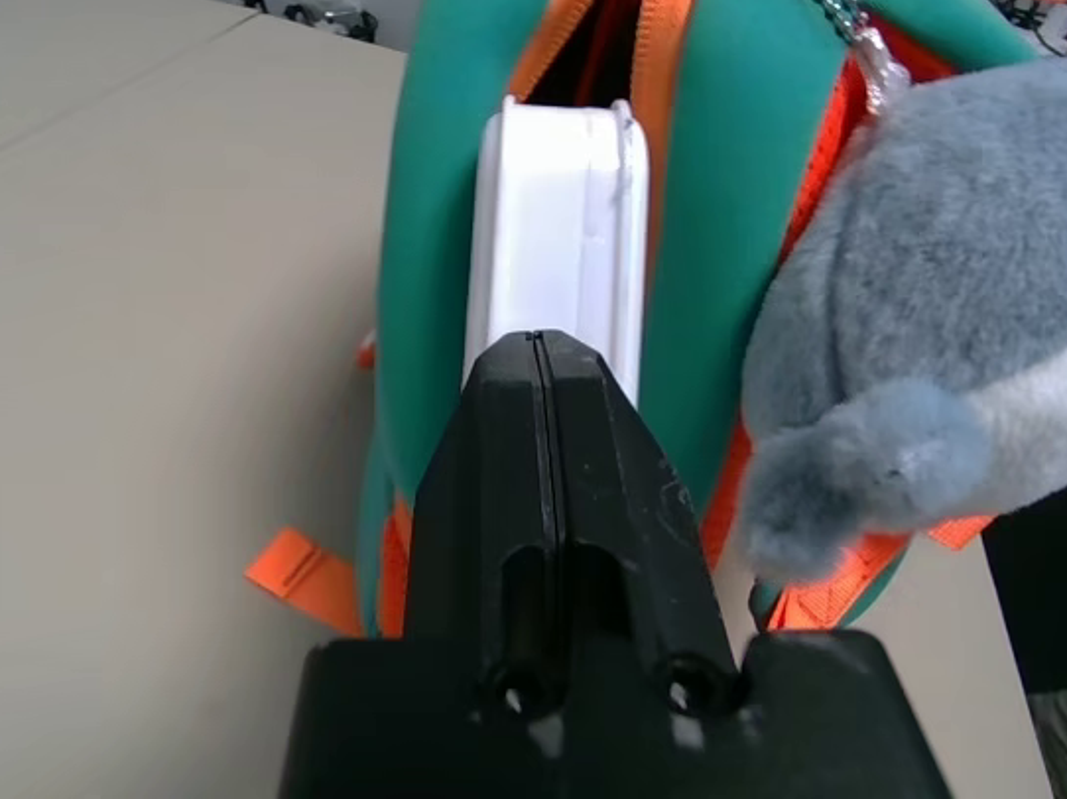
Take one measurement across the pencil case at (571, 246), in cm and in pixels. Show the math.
True size ≈ 2.8 cm
Edges: (473, 240), (644, 251)
Size in the image = √((644 - 473)² + (251 - 240)²) = 171 px
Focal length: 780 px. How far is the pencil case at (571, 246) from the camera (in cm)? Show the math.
Depth = focal length × true size / size in the image = 780 × 2.8 / 171 = 12.8 cm
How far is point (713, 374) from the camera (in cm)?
14.0
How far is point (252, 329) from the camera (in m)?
0.395
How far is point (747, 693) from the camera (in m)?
0.061
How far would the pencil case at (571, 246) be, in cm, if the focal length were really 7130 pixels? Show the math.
Depth = focal length × true size / size in the image = 7130 × 2.8 / 171 = 116.7 cm
